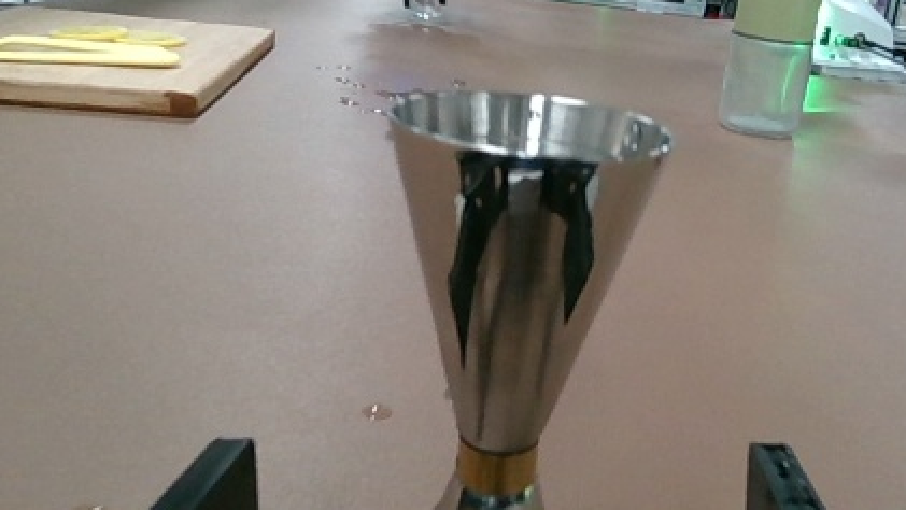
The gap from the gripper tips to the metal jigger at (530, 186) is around 7.5 cm.
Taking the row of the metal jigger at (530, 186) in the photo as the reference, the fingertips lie below it.
